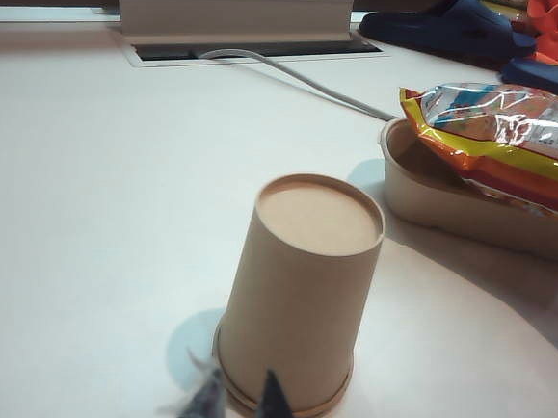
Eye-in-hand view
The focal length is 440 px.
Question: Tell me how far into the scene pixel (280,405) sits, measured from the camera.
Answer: 8.2 cm

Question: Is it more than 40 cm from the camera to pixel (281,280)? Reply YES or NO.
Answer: NO

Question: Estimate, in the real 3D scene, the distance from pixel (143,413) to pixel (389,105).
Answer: 43.6 cm

